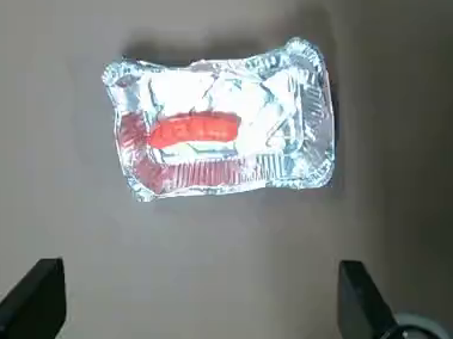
required lateral move for the crinkled aluminum foil pan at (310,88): right
claw tip to the red-orange sausage distance: 357 mm
fingers to the crinkled aluminum foil pan forward along the gripper's pointing direction: 337 mm
Wrist camera up/down from the gripper's centerline toward the crinkled aluminum foil pan: up
